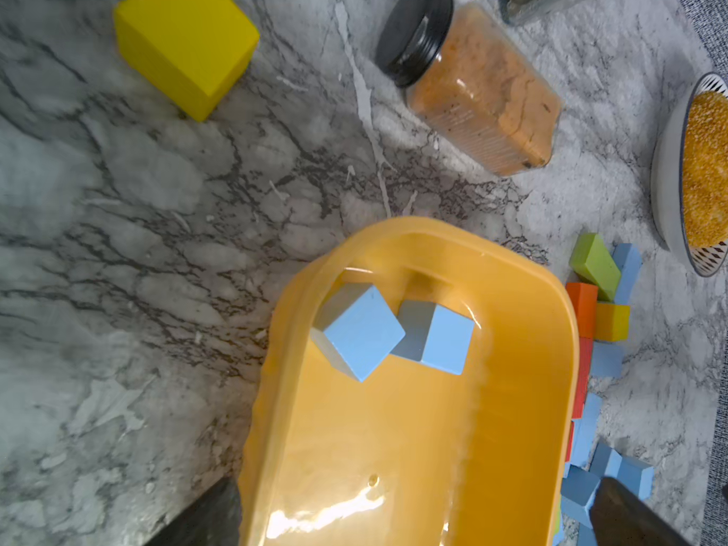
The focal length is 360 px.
Question: In gripper-forward terms, how far away is the yellow wooden cube at (609,313) from the tips? In centimeters, please. Tell me briefly.
Answer: Estimated 19.5 centimeters.

Question: Distance between end-effector fingertips and the black lid at (418,21)? In centimeters, please. Tell me briefly.
Answer: My estimate: 16.8 centimeters.

Question: How far would my fingertips travel in a straight line to get to the yellow tray at (400,477)? In centimeters, please. Tell me briefly.
Answer: 11.9 centimeters, roughly.

Question: How much left-right adjustment before the fingers are lined up with the yellow wooden cube at (609,313)? In centimeters, please. Tell me briefly.
Answer: Just about 16.6 centimeters right.

